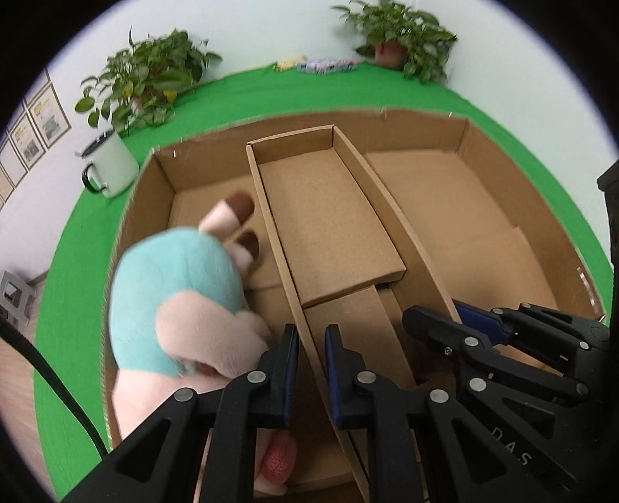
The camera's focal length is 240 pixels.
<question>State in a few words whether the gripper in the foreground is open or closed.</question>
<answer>Slightly open, around a cardboard edge</answer>
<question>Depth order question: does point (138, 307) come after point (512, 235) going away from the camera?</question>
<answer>No.</answer>
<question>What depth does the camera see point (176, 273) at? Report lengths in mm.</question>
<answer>~105 mm.</answer>
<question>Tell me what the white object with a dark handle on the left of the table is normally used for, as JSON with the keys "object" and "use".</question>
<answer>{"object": "mug", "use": "holding drinks"}</answer>
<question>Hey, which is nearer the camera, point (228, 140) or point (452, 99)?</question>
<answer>Point (228, 140).</answer>
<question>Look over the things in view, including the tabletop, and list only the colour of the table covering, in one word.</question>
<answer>Green</answer>
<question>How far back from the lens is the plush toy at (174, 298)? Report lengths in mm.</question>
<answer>~96 mm.</answer>
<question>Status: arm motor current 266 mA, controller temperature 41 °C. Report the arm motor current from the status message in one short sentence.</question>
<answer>The arm motor current is 266 mA.</answer>
